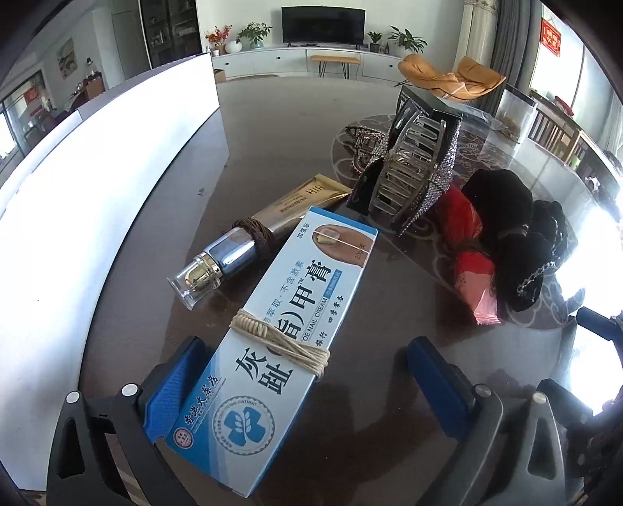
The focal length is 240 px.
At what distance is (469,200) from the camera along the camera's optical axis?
137mm

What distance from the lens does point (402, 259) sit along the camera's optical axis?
143mm

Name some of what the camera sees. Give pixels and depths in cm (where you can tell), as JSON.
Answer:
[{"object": "red packet", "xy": [471, 268], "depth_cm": 11.3}, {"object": "gold tube", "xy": [291, 206], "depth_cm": 14.7}, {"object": "long white-walled box", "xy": [97, 187]}, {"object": "blue nail-cream box", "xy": [301, 285], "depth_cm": 10.7}]

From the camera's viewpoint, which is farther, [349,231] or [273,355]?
[349,231]

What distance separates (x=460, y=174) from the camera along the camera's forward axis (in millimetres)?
201

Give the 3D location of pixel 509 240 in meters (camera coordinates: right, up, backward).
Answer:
(0.125, 0.018, -0.107)

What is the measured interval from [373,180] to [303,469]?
16.8cm

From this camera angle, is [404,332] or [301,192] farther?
[301,192]

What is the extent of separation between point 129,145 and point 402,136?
0.664 ft

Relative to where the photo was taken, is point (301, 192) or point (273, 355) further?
point (301, 192)

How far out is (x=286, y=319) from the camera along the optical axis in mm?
99

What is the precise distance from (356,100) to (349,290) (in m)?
0.350

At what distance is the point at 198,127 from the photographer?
0.237m

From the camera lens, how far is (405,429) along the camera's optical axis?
9.1 cm

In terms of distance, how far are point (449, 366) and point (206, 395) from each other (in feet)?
0.324

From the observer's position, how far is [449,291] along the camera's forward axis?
0.131 m

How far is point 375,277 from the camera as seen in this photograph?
0.137 m

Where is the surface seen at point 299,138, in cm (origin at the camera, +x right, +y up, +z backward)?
(-0.8, 13.9, -22.6)
